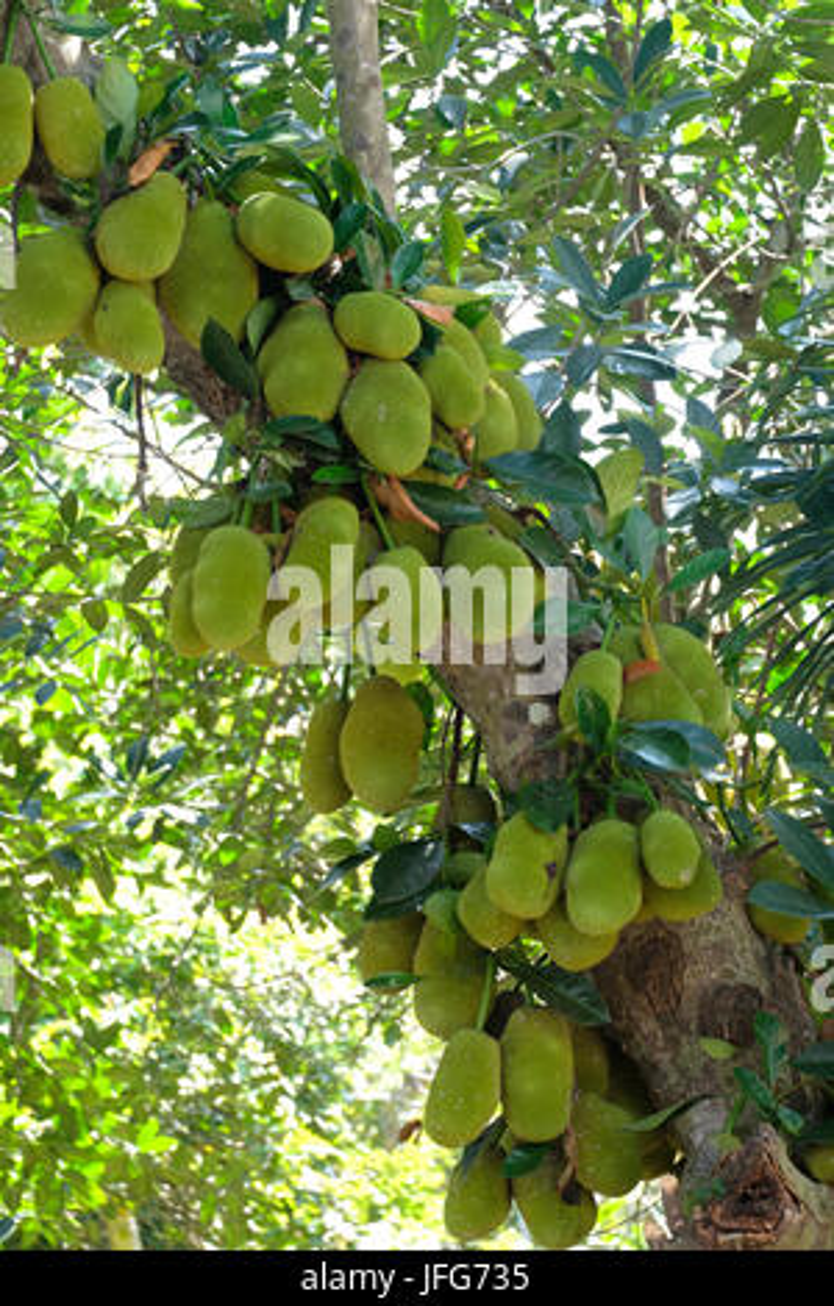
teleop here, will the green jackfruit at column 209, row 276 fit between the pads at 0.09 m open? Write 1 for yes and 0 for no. 0
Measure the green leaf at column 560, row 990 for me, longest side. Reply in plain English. End to end, the green leaf at column 560, row 990 spans about 0.24 m.
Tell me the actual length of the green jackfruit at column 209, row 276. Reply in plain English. Judging from the image, the green jackfruit at column 209, row 276 is about 0.28 m long.
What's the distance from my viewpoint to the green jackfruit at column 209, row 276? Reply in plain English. Measured from the camera, the green jackfruit at column 209, row 276 is 4.33 m away.
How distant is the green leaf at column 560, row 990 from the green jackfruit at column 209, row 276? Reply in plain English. The Euclidean distance from the green jackfruit at column 209, row 276 to the green leaf at column 560, row 990 measures 1.48 m.
